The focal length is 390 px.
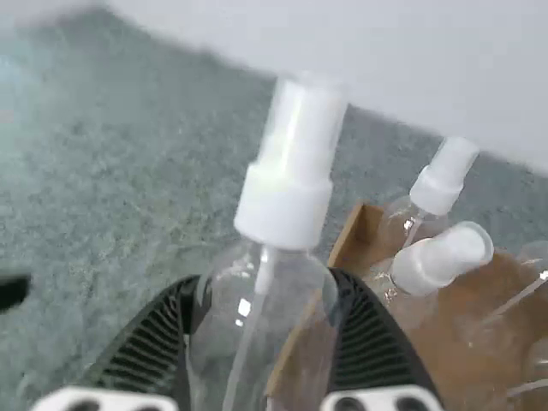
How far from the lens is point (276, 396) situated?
113 millimetres

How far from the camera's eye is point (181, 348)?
0.09 metres

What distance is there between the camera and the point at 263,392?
0.368ft

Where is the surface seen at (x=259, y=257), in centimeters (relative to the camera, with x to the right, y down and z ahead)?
(-0.6, 1.4, 10.4)

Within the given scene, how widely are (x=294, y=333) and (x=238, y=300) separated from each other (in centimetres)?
1.8

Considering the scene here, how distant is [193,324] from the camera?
110 millimetres

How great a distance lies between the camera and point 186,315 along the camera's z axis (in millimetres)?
110

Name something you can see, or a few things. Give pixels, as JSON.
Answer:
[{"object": "clear bottle", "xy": [258, 342]}]

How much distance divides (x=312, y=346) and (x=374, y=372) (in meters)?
0.03

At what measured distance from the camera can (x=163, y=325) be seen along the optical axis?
10.0 centimetres

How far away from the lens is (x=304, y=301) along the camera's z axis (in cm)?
10.5

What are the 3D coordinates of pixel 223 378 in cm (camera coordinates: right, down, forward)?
(-1.6, 4.8, 10.8)

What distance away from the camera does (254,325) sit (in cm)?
10.3

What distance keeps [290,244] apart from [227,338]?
1.22 inches

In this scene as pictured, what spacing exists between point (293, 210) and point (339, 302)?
0.03 meters
